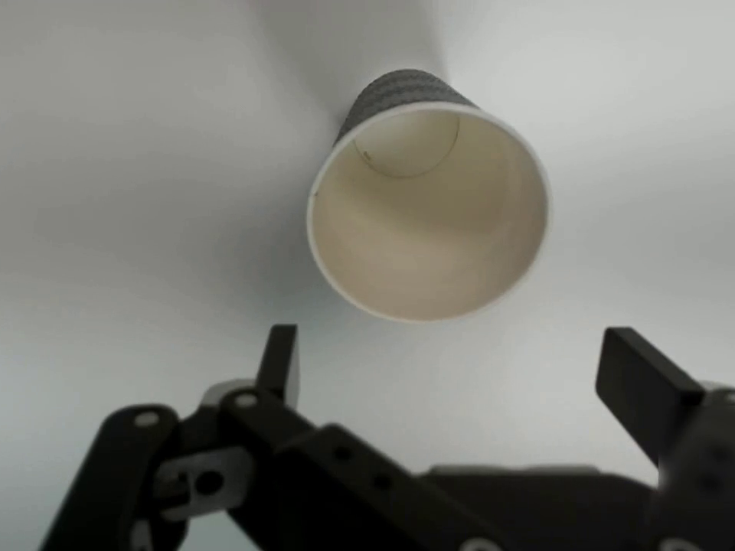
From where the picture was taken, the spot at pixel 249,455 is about 0.107 m away.
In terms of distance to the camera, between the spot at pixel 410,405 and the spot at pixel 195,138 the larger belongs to the spot at pixel 410,405.
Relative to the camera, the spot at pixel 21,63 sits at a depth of 0.300 m.
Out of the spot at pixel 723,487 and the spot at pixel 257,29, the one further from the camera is the spot at pixel 257,29.
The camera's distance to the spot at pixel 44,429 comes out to 0.440 m.
